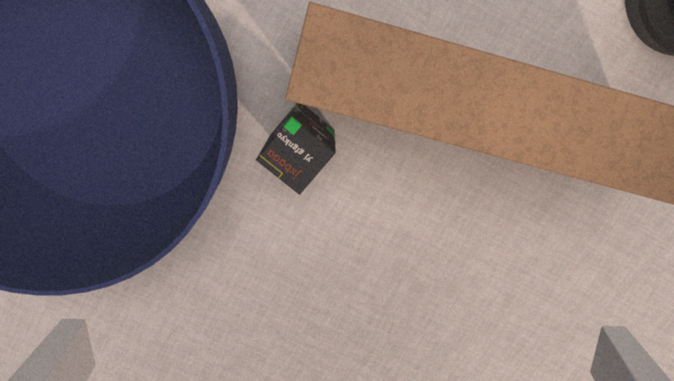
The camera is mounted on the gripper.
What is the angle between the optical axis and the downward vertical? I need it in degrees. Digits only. 16
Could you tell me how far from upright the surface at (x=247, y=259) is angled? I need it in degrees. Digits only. 90
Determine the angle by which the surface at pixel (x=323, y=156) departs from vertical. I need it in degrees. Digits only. 90
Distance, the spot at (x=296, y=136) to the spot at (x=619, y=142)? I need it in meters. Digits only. 0.17
